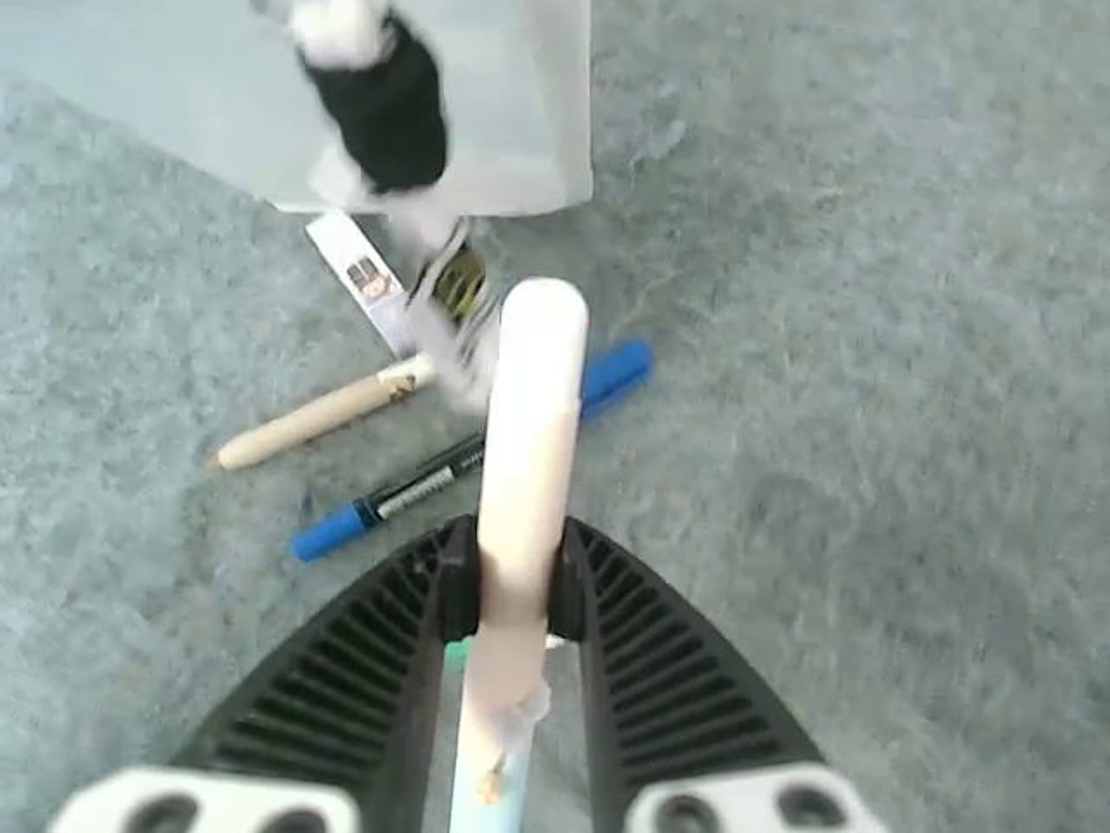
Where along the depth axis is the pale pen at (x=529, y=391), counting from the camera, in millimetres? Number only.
121

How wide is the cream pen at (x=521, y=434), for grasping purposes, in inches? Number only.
0.5

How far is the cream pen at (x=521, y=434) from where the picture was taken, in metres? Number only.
0.123

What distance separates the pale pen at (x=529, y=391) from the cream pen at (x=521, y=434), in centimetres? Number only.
0.7

